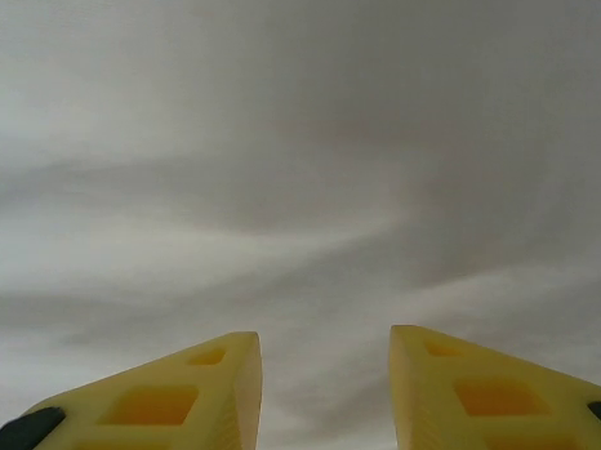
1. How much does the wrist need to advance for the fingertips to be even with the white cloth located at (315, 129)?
about 3.0 centimetres
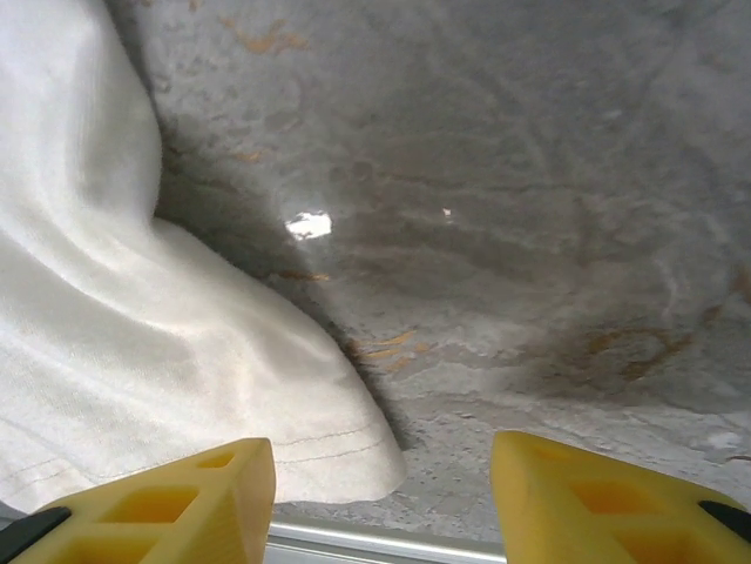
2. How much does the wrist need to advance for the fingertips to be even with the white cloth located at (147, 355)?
about 2.6 centimetres
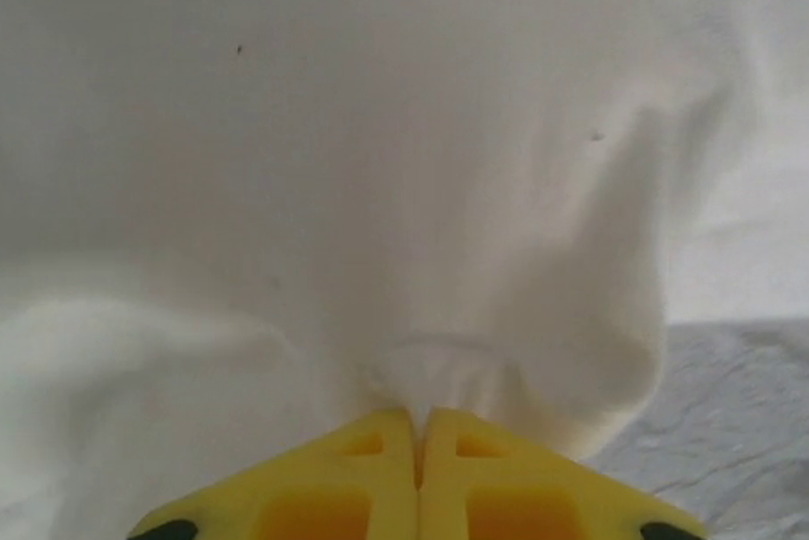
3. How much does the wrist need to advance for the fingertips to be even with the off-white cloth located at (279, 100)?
about 3.0 centimetres
